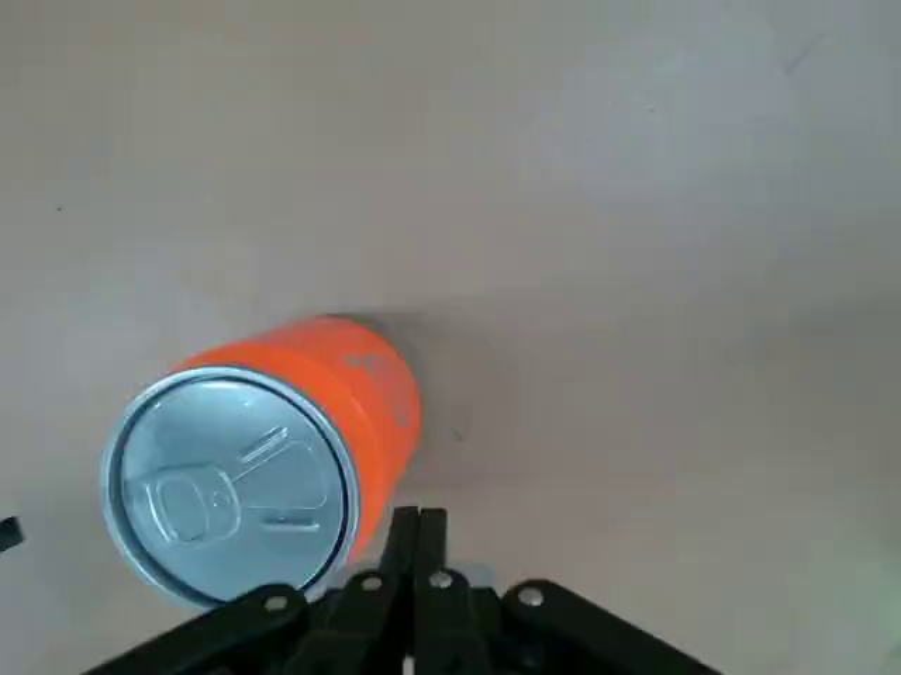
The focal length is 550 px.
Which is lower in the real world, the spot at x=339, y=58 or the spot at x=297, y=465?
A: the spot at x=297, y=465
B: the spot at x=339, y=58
B

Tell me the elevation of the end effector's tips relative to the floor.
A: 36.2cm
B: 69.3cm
A

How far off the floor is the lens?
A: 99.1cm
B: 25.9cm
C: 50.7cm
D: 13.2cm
C

